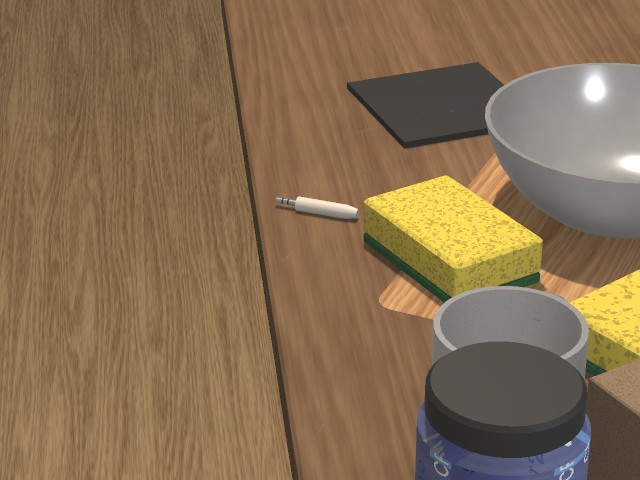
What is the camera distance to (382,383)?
90.9cm

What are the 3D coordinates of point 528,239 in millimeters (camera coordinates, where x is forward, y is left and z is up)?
(982, -116, 0)

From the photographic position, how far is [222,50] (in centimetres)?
309.7

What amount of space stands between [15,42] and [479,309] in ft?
7.953

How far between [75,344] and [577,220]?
4.399 feet

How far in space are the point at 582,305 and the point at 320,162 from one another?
0.868ft

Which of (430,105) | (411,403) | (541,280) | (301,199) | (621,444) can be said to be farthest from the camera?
(430,105)

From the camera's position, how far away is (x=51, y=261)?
8.035 ft

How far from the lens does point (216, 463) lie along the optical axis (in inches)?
80.35

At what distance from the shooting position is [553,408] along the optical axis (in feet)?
2.241

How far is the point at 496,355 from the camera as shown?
716mm

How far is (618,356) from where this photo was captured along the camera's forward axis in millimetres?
894

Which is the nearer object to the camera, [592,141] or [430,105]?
[592,141]

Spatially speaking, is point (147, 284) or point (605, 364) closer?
point (605, 364)

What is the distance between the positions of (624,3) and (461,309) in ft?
2.053

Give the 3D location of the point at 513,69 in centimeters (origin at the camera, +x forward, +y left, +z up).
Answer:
(125.9, -13.9, 12.2)

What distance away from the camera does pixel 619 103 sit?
111.9cm

